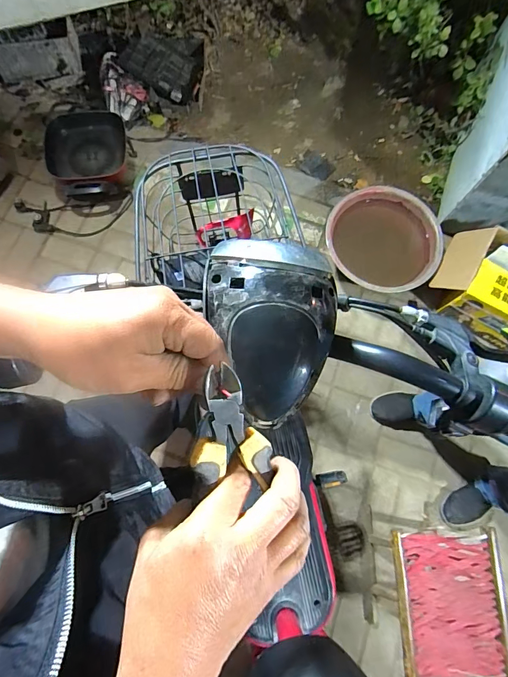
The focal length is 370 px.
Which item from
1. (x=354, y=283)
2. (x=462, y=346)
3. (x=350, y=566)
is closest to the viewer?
(x=462, y=346)

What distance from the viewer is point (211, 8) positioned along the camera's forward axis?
1.520 metres

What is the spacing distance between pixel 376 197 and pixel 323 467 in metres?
0.948

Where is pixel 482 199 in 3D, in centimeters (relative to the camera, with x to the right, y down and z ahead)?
(73.5, -44.7, 119.7)

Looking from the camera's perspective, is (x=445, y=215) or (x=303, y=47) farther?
(x=303, y=47)

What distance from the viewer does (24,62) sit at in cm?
145.8

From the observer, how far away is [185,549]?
21.1 centimetres

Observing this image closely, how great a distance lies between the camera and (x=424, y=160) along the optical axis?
147.1 cm

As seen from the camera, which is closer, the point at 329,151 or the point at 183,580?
the point at 183,580

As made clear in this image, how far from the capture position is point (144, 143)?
150.5 cm

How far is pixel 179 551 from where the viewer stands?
21.1cm

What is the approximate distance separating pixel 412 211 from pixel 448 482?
906 mm

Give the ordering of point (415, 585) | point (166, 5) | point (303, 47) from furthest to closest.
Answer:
point (303, 47), point (166, 5), point (415, 585)

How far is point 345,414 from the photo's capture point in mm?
1214

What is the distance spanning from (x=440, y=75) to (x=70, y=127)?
142.4 centimetres

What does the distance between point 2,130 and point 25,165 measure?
0.202 m

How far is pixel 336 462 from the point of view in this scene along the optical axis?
1.192m

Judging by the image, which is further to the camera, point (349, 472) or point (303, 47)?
point (303, 47)

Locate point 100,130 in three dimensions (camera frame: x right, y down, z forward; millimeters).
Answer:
(-589, -797, 1431)

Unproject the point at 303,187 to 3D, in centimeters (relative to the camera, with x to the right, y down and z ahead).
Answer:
(19.3, -59.1, 145.5)

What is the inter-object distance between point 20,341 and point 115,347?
0.056m

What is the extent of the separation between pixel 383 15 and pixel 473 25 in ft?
1.038

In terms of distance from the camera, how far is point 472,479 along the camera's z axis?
114.7 cm
